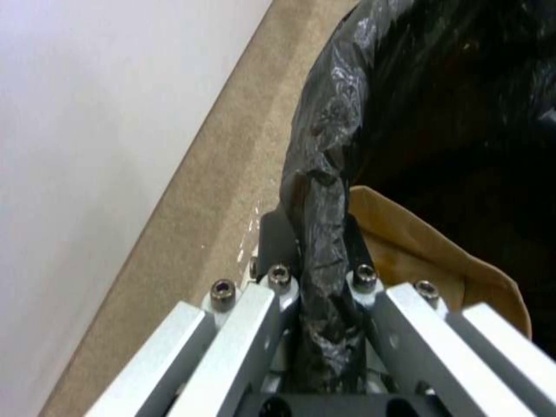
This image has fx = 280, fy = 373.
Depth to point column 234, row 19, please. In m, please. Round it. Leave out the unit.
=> 0.73
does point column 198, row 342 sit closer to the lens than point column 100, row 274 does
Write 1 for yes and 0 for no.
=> 1
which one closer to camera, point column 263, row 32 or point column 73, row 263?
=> point column 73, row 263
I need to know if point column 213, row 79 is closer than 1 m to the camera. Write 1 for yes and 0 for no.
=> 1
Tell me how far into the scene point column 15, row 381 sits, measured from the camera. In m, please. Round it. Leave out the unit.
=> 0.39
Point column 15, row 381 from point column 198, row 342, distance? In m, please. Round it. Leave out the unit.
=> 0.48
